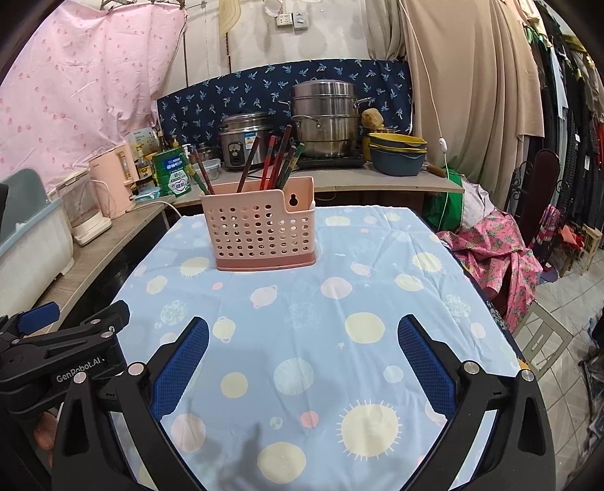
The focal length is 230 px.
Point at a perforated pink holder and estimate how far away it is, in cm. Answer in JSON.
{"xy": [259, 230], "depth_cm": 37.5}
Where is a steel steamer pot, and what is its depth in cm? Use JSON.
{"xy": [325, 116], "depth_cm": 75.9}
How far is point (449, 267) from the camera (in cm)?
37.8
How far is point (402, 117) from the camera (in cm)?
94.9
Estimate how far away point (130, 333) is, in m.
0.281
